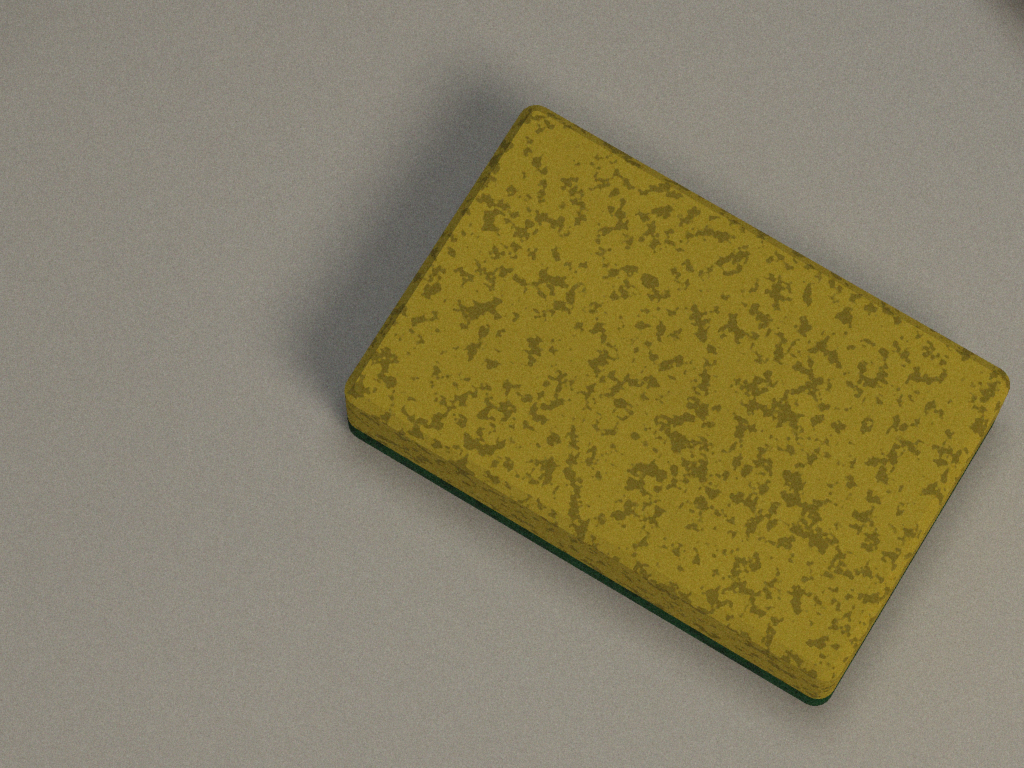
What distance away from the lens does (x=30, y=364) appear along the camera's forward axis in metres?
0.800

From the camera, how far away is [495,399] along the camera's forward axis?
77.0 cm

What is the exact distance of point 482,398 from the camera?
770 millimetres

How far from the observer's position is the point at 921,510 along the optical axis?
0.765 m

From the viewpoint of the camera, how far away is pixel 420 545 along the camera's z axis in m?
0.790

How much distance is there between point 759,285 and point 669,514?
5.1 cm

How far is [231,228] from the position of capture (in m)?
0.809

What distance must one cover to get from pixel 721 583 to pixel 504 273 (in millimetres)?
77

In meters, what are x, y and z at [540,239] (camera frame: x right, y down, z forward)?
(0.006, -0.029, 0.780)

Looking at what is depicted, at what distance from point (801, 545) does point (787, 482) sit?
0.013 metres

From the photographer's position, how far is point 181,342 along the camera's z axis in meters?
0.802

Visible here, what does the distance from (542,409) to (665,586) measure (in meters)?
0.043

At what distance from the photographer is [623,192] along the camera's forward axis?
0.783 meters

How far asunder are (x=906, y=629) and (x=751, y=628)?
0.043 m

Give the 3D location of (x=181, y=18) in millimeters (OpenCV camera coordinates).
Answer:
(-70, -78, 822)

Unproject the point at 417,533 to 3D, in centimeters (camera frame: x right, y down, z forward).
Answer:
(-1.9, 3.1, 79.0)

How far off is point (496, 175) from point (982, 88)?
0.111 meters

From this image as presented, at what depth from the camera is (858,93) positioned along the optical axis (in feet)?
2.685
